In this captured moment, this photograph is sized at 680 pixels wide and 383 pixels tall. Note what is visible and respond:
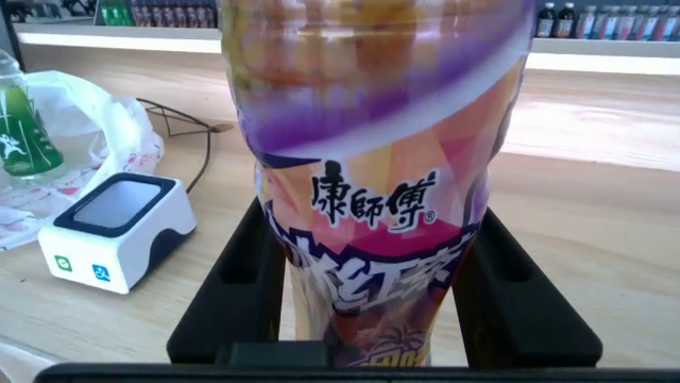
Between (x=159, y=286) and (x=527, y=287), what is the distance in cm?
35.2

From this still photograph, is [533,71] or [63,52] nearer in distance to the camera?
[533,71]

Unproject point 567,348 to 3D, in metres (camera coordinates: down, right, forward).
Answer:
(0.029, 0.042, 0.064)

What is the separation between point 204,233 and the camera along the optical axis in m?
0.418

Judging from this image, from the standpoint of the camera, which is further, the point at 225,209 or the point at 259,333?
the point at 225,209

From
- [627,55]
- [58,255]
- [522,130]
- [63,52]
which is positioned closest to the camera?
[58,255]

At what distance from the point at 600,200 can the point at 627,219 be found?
0.039m

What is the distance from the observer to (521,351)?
0.064 m

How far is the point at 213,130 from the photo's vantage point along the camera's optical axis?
2.297ft

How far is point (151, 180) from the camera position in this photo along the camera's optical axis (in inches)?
15.50

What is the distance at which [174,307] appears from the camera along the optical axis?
0.320 metres

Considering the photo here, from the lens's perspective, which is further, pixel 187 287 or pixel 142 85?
pixel 142 85

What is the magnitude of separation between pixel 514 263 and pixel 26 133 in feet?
2.176

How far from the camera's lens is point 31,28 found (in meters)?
0.687

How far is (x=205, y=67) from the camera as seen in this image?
0.692m

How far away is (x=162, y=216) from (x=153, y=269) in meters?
0.056

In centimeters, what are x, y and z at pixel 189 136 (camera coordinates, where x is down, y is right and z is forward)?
(-10.5, -28.8, 67.4)

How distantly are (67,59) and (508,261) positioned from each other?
998 millimetres

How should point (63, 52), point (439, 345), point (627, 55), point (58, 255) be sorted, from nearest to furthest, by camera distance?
point (439, 345) → point (58, 255) → point (627, 55) → point (63, 52)

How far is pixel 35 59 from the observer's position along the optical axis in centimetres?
71.6

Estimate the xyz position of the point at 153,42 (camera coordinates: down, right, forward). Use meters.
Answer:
(-0.256, -0.319, 0.597)

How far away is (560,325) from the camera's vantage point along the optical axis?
0.225ft

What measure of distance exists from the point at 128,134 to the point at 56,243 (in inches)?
9.23
